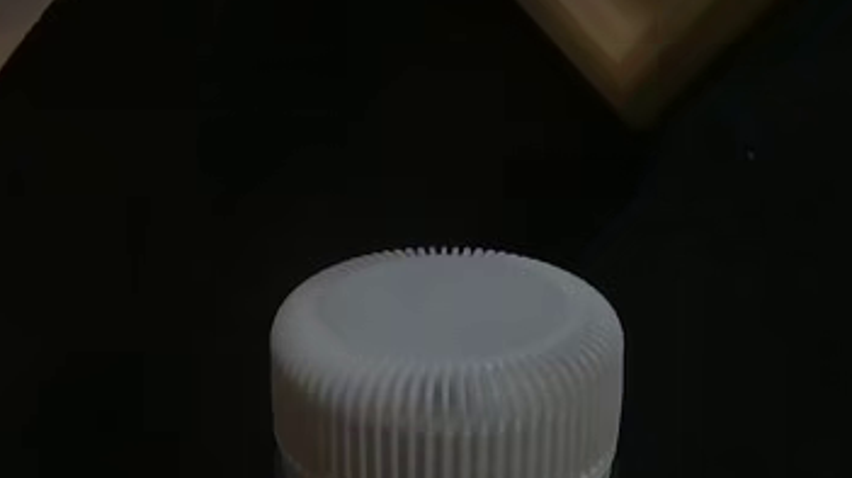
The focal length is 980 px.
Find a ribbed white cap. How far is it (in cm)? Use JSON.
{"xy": [452, 394], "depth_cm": 6.8}
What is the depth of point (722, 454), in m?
0.575
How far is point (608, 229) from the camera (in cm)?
58.8
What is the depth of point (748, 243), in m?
0.597
